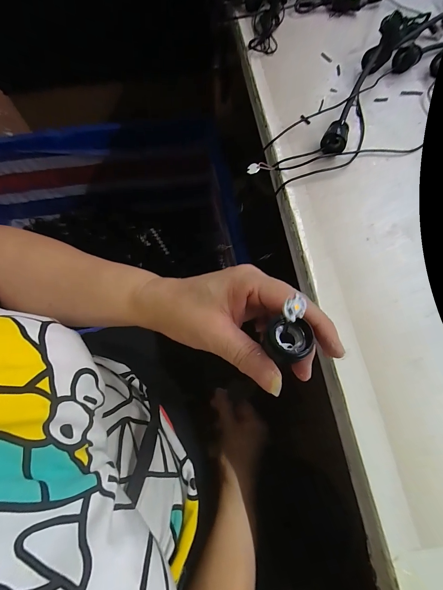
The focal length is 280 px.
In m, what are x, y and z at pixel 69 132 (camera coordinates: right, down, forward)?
(-0.433, -0.462, 0.786)

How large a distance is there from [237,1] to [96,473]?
659 mm

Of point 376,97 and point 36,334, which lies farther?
point 376,97

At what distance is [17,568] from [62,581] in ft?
0.073

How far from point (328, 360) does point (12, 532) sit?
0.777 ft

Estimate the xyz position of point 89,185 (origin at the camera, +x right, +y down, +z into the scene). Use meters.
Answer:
(-0.462, -0.384, 0.970)

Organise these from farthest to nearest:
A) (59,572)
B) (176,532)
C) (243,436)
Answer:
1. (243,436)
2. (176,532)
3. (59,572)

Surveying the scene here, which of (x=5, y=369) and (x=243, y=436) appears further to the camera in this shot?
(x=243, y=436)

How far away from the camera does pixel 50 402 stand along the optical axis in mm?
170

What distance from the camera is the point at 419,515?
20.9 cm

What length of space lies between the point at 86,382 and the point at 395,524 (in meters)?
0.249

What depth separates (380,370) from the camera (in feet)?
0.854

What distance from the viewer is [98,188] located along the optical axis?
3.238 feet

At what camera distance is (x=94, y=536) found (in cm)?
15.5

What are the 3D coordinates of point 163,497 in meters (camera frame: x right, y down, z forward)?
(-0.051, 0.180, 0.246)

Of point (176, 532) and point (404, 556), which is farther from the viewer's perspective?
point (176, 532)

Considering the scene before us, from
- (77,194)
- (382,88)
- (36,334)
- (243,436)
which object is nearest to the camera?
(36,334)

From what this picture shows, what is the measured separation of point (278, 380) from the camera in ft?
0.511

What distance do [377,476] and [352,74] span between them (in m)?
0.498

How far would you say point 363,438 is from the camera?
225 millimetres

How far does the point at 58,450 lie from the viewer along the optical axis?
0.168 metres

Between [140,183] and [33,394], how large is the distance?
0.960m

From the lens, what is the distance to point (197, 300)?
0.178m
